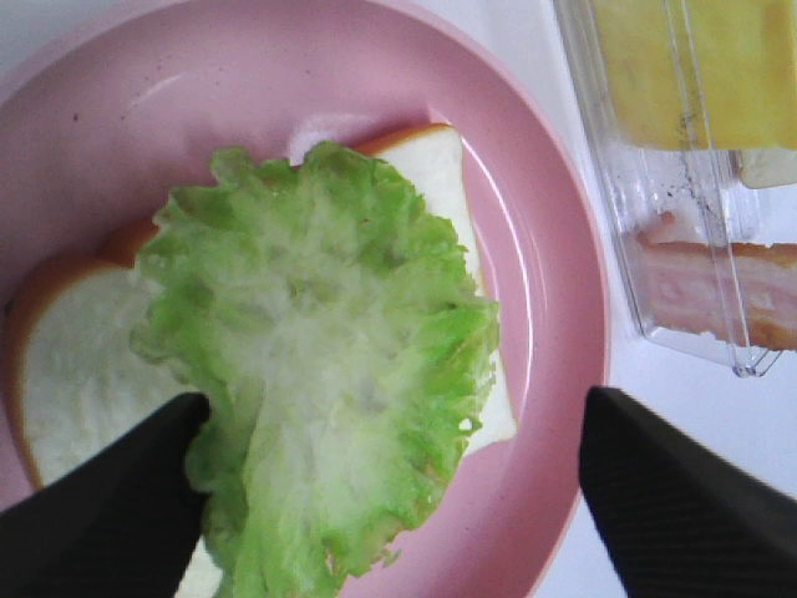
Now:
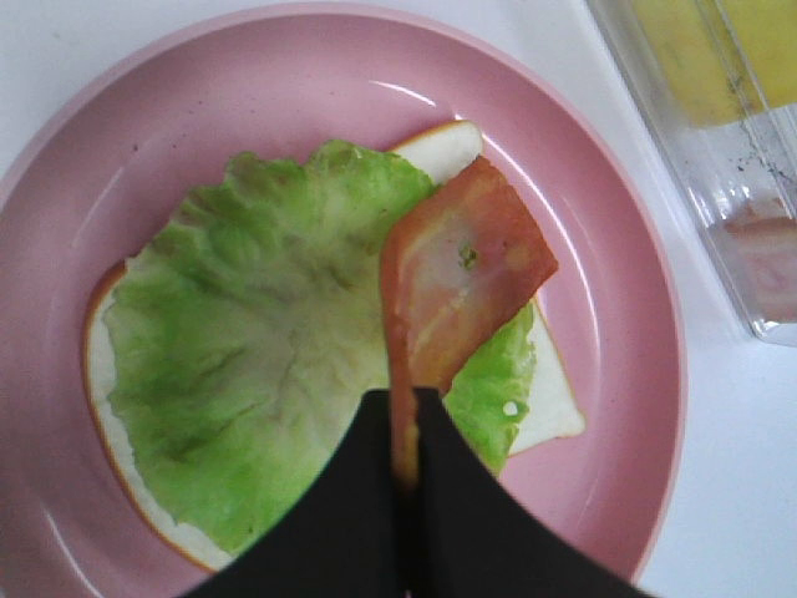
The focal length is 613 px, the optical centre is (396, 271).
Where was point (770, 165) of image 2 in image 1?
[699, 198]
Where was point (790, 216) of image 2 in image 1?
[706, 244]
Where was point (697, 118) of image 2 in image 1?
[639, 138]
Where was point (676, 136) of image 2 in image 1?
[614, 149]
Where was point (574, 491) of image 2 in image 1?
[493, 486]
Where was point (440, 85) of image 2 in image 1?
[425, 80]
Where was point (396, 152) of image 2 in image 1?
[382, 157]
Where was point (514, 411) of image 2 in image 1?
[468, 427]
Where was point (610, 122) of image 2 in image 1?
[558, 127]
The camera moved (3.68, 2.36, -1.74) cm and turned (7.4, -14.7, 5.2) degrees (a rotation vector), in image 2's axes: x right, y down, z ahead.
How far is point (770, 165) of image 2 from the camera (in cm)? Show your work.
Match in image 1: (699, 198)
Lens distortion: small
With the camera's turn undone = (699, 198) rotated by (-7.4, 14.7, -5.2) degrees = (917, 232)
Shift in x = 917 − 770 = 147 px
Pixels from centre = 917 − 396 = 521 px
Depth = (focal length × move right − pixels from centre × move ahead) / shift = (613 × 3.68 − 521 × (-1.74)) / 147 = (2255.84 − (-906.54)) / 147 = 3162.38 / 147 = 21.5 cm
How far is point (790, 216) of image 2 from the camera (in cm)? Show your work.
Match in image 1: (706, 244)
Lens distortion: small
With the camera's turn undone = (706, 244) rotated by (-7.4, 14.7, -5.2) degrees = (938, 285)
Shift in x = 938 − 790 = 148 px
Pixels from centre = 938 − 396 = 542 px
Depth = (focal length × move right − pixels from centre × move ahead) / shift = (613 × 3.68 − 542 × (-1.74)) / 148 = (2255.84 − (-943.08)) / 148 = 3198.92 / 148 = 21.6 cm
